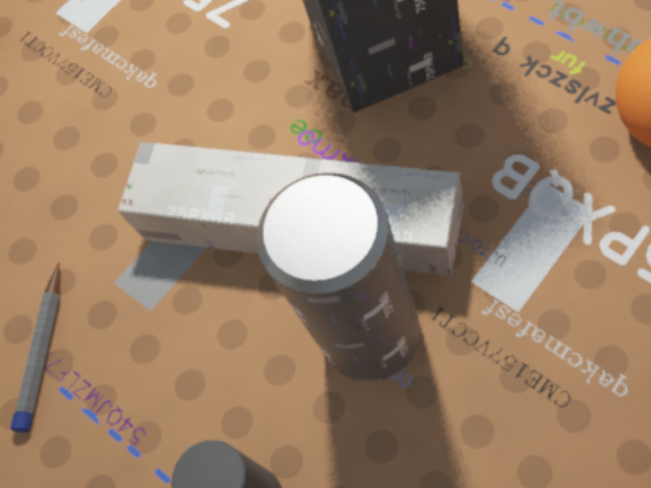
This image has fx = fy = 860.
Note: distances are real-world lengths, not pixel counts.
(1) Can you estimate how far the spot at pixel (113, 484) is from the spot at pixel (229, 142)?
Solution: ~20.6 centimetres.
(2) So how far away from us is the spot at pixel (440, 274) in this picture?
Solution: ~46.2 centimetres.
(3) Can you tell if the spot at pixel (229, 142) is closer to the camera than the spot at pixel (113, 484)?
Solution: No.
